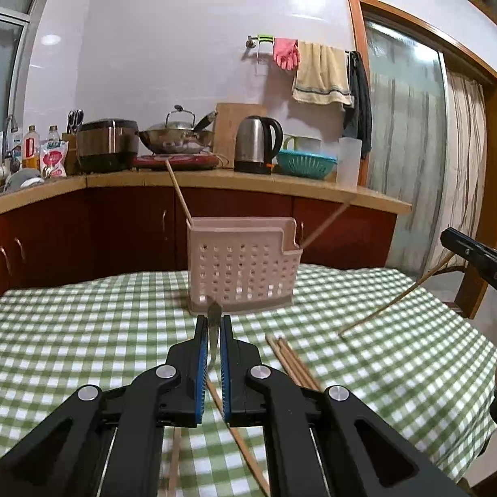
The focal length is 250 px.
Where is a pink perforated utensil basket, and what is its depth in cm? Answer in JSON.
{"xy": [244, 262], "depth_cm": 36.9}
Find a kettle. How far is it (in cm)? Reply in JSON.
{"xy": [255, 152], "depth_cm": 85.5}
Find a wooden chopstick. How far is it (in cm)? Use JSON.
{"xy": [359, 322], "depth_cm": 36.3}
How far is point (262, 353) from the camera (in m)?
0.323
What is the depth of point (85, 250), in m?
0.865
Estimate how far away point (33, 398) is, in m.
0.206
